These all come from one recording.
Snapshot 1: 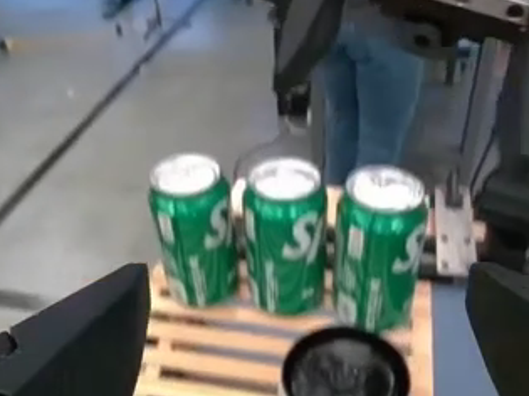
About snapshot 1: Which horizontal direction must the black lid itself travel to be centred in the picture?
left
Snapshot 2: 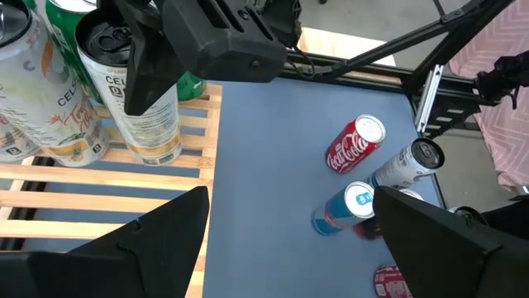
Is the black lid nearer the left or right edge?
left
